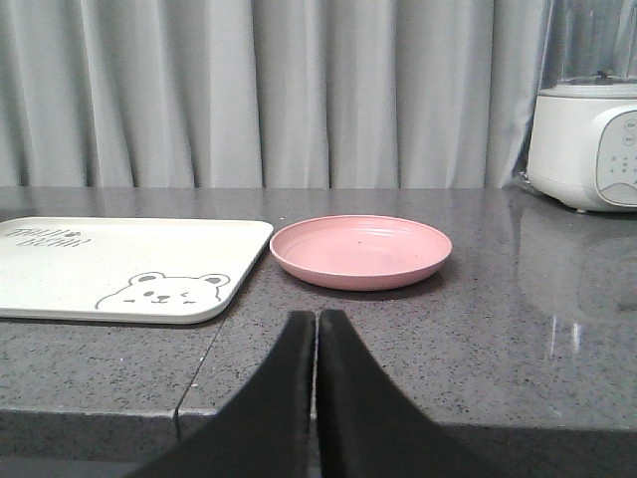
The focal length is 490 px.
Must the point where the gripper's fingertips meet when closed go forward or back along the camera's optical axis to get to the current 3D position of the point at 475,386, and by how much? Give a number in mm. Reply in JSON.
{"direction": "forward", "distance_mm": 222}

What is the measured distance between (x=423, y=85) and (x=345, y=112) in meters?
0.146

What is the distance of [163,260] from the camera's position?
562 mm

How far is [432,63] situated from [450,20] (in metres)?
0.073

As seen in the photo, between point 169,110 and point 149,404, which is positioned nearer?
point 149,404

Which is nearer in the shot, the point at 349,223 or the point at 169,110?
the point at 349,223

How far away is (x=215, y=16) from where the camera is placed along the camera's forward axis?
2.798 feet

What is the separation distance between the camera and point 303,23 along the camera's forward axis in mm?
857

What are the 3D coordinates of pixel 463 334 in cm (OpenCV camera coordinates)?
(12.0, 9.0, 40.9)

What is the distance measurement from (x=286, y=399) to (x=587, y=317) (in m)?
0.434

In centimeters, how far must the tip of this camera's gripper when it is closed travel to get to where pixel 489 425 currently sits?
23.5

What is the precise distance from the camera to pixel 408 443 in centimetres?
6.6

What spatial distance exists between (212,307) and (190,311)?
1.9 centimetres

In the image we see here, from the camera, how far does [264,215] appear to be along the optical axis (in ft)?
2.485

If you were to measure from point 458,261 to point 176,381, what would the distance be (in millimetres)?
341

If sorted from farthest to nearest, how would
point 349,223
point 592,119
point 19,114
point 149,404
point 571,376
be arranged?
point 19,114 > point 592,119 > point 349,223 > point 571,376 > point 149,404

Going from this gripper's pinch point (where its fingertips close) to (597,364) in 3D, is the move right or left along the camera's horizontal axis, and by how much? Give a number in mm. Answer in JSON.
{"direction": "right", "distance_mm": 206}

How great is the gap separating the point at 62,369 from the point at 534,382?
341mm

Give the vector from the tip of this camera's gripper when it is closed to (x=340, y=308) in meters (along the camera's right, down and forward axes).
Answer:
(0.021, 0.047, 0.335)

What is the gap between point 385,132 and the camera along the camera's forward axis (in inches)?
35.15

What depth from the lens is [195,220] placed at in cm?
67.2

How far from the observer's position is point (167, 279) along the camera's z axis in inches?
20.20

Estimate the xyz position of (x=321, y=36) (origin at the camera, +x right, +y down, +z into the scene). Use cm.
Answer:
(0.6, -32.5, 85.0)

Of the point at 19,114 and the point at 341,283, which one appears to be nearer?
the point at 341,283

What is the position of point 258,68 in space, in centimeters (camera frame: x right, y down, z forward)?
(-10.8, -28.2, 88.6)

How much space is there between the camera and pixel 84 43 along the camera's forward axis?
35.33 inches

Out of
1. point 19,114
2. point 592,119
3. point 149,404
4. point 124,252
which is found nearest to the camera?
point 149,404
